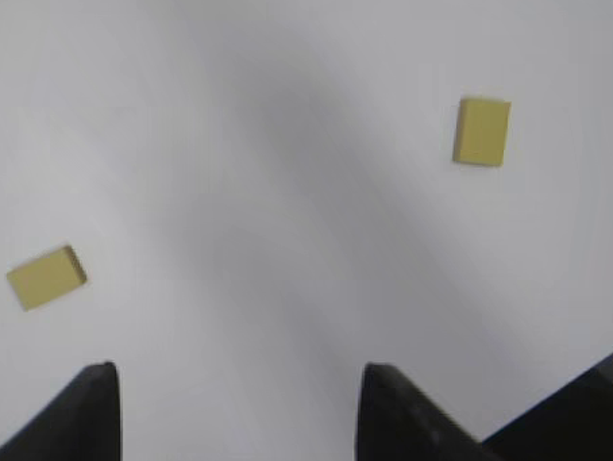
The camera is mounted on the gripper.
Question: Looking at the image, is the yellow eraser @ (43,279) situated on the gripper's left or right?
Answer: Left.

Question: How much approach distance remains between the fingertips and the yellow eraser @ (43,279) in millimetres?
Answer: Around 198 millimetres.

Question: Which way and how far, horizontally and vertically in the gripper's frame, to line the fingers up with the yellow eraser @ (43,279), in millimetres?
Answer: Left by 92 millimetres, down by 66 millimetres.

